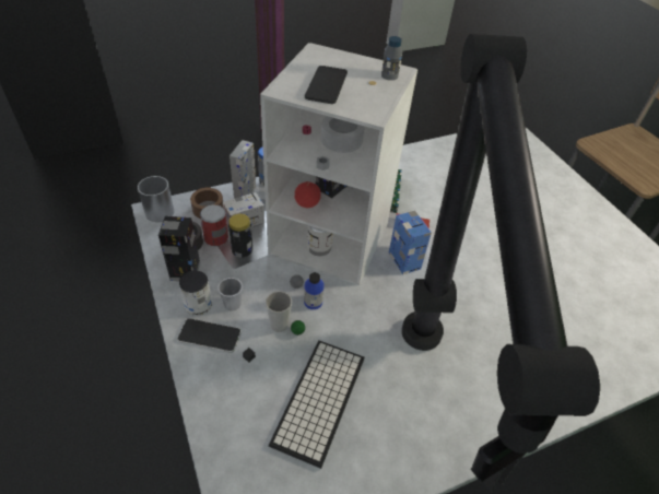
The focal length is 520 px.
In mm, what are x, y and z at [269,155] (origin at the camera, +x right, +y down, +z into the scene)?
(-152, -232, 1315)

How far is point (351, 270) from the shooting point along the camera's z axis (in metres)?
1.542

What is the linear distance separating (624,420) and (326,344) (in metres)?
1.397

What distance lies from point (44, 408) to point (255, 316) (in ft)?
3.501

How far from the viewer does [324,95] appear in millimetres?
1174

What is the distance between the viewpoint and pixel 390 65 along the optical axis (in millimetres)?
1223

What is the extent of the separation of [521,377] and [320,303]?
0.877 metres

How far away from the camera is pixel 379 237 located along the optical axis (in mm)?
1618

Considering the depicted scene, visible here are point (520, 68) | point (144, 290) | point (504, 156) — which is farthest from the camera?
point (144, 290)

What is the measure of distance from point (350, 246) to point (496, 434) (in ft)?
2.200

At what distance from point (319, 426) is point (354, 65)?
2.886 ft

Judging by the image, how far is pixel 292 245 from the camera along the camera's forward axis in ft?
5.241

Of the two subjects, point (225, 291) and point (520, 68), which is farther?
point (225, 291)

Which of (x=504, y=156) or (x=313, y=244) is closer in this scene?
(x=504, y=156)

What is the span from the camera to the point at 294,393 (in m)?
1.261

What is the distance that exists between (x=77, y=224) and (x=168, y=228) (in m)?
1.450

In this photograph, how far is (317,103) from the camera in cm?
116.6

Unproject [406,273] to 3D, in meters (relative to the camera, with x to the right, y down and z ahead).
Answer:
(0.229, 0.080, 1.555)

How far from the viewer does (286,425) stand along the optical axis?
1.204 meters

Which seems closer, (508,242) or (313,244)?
(508,242)

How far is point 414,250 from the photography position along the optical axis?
1.486 m

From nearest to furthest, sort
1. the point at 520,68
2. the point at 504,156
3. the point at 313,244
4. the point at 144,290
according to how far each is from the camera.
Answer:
1. the point at 504,156
2. the point at 520,68
3. the point at 313,244
4. the point at 144,290

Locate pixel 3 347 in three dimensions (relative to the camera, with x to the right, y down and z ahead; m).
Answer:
(-1.304, 0.400, 2.086)
